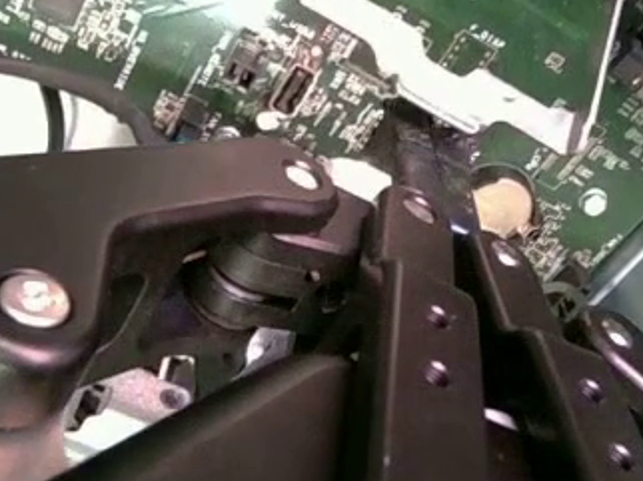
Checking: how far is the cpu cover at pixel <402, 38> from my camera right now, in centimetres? 19.1 cm.
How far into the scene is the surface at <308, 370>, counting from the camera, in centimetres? 8.6 cm.
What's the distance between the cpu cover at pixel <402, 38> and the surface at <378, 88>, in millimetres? 15 mm.
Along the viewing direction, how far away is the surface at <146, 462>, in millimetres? 66 mm.
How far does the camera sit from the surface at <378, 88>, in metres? 0.200 m.
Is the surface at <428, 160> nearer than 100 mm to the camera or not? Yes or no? No.
